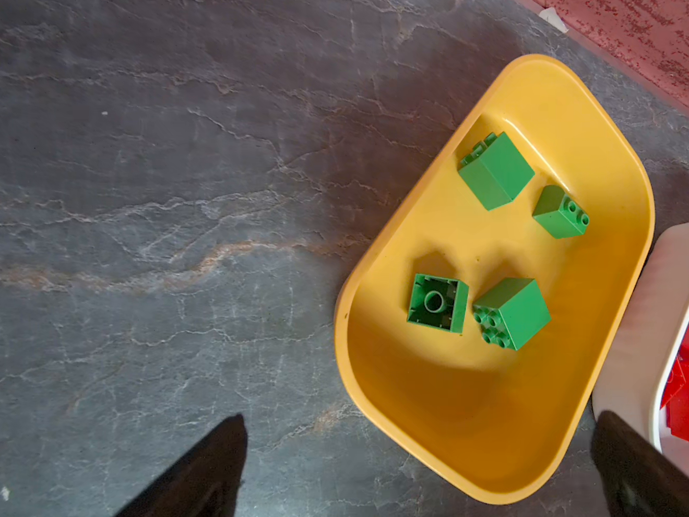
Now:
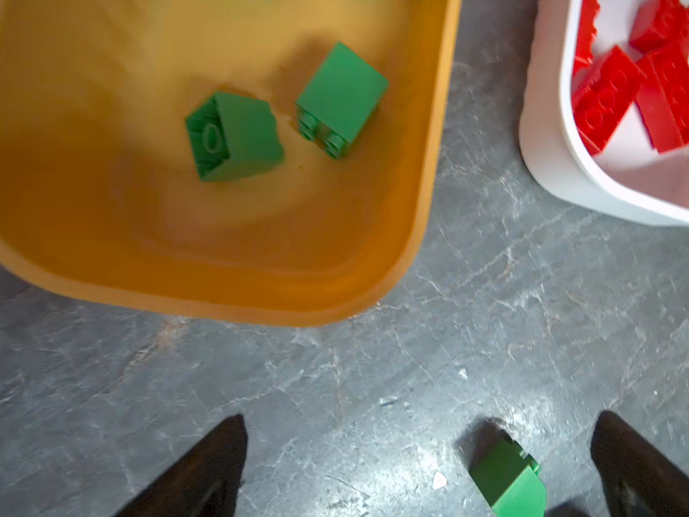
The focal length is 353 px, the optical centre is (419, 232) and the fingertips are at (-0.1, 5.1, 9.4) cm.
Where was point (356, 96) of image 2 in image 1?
[531, 319]
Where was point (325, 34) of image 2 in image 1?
[509, 248]
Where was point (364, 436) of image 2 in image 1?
out of view
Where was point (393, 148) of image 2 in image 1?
[536, 365]
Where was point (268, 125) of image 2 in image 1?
[464, 303]
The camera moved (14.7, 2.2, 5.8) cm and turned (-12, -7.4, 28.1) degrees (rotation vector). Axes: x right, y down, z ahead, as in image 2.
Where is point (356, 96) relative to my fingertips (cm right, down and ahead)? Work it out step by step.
In image 1: (531, 319)
Lens distortion: small
With the camera's turn undone = (531, 319) rotated by (12, 7.4, -28.1) degrees = (592, 172)
Disparity in x = 592 - 356 = 236 px
Pixels from centre = 592 - 419 = 173 px
Depth = (focal length * move right - pixels from centre * move ahead) / disparity = (353 * 14.7 - 173 * 5.8) / 236 = (5189.1 - 1003.4) / 236 = 4185.7 / 236 = 17.7 cm
Right of the camera ≈ -3.2 cm
Down from the camera ≈ -6.4 cm
Offset = (right, down, depth) - fingertips = (-3.2, -6.4, 17.7) - (-0.1, 5.1, 9.4) = (-3.1, -11.5, 8.3) cm
Would closing now pinch that exact spot? no
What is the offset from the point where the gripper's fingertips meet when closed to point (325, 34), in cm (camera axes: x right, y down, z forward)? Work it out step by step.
In image 1: (509, 248)
Lens distortion: small
With the camera's turn undone = (509, 248) rotated by (12, 7.4, -28.1) degrees = (539, 116)
Disparity in x = 539 - 325 = 214 px
Pixels from centre = 539 - 419 = 120 px
Depth = (focal length * move right - pixels from centre * move ahead) / disparity = (353 * 14.7 - 120 * 5.8) / 214 = (5189.1 - 696) / 214 = 4493.1 / 214 = 21.0 cm
Right of the camera ≈ -5.6 cm
Down from the camera ≈ -11.0 cm
Offset = (right, down, depth) - fingertips = (-5.6, -11.0, 21.0) - (-0.1, 5.1, 9.4) = (-5.5, -16.1, 11.6) cm
Would closing now pinch that exact spot? no
